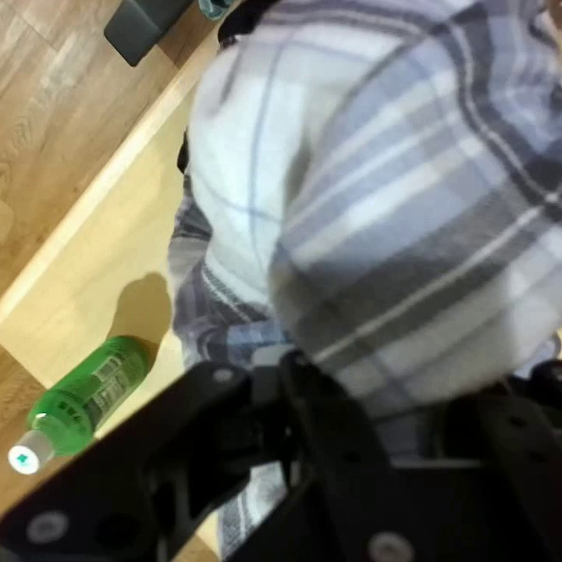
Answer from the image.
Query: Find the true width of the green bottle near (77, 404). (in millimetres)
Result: Just about 60 millimetres.
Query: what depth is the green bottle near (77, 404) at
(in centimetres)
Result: It's roughly 55.6 centimetres from the lens.
